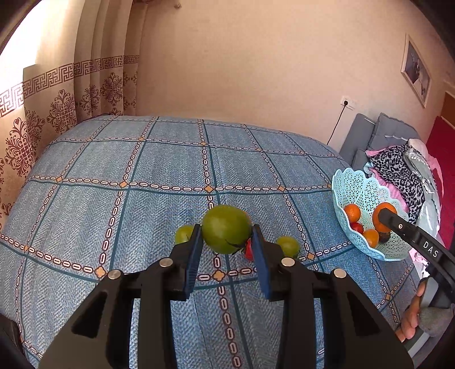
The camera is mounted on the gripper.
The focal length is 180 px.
Horizontally in the image, the orange at (353, 212) is, relative to the green tomato at (184, 232), to the right.
In this picture, the orange at (353, 212) is positioned, with respect to the green fruit at (226, 226), to the right.
toward the green fruit at (226, 226), the camera-relative depth direction for the green tomato at (184, 232): closer
In terms of distance from the viewer, the orange at (353, 212) is, compared with the green fruit at (226, 226), farther.
